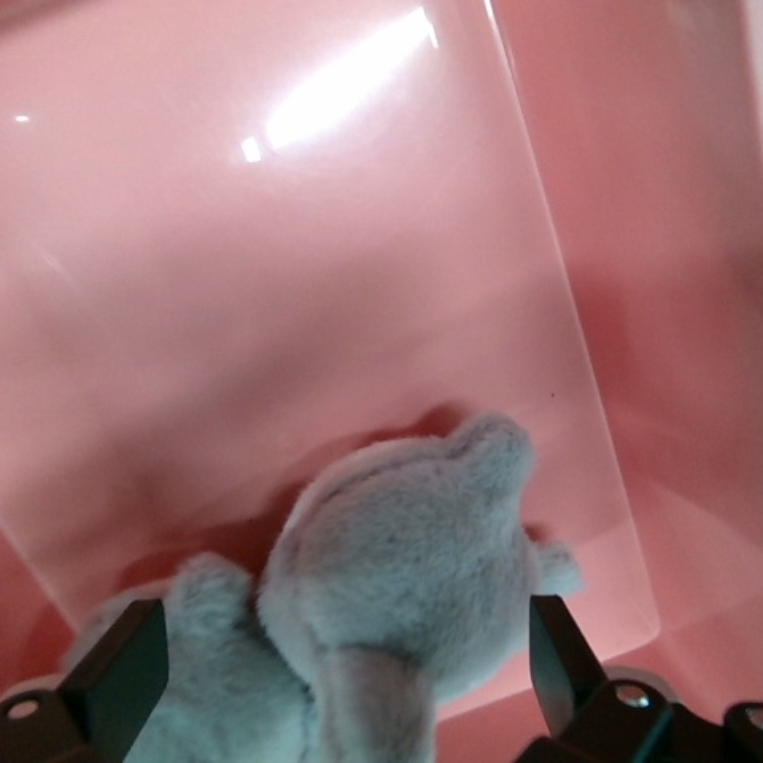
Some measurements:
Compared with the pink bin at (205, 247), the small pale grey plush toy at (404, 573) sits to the right in the photo.
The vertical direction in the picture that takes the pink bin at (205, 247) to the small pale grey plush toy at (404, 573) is down.
